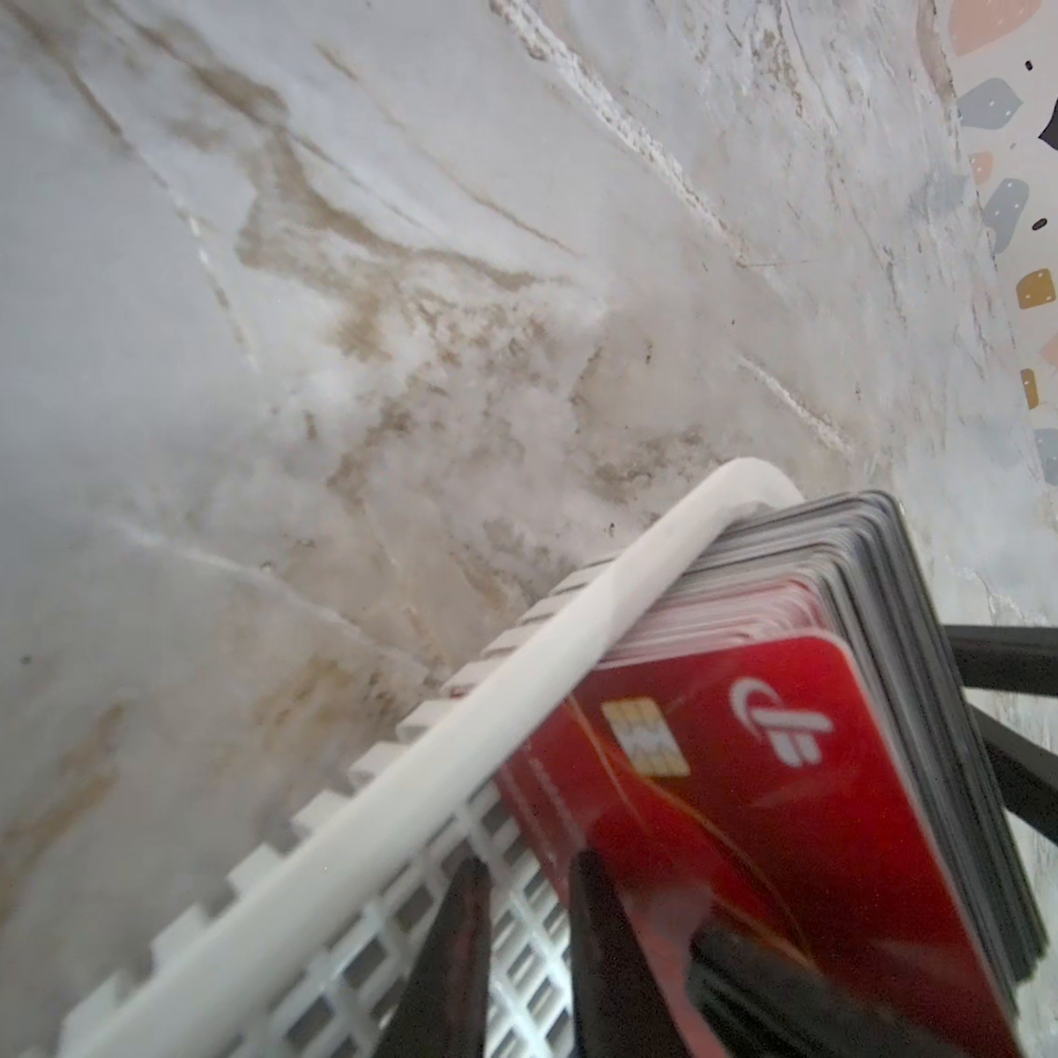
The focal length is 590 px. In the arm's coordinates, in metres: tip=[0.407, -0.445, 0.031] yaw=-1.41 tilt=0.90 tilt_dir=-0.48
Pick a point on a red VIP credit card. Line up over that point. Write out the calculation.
Red VIP credit card: pixel (765, 718)
Where the gripper would land: (512, 878)
Gap right in the image ≈ -0.002 m
Gap up in the image ≈ 0.026 m
Image right, in the arm's axes = (cos(yaw), sin(yaw)) = (cos(-1.41), sin(-1.41)) = (0.160, -0.987)
Image up, in the arm's axes = (-sin(yaw), cos(yaw)) = (0.987, 0.160)
Move = gap right · image right + gap up · image up = -0.002 · (0.160, -0.987) + 0.026 · (0.987, 0.160) = (0.025, 0.006) m
Goal = tip + move = (0.407, -0.445) + (0.025, 0.006) = (0.432, -0.439) m
Length of the move = √(0.025² + 0.006²) = 0.026 m
Lined up already (within 0.02 m)? 0.026 ≥ 0.02, so no
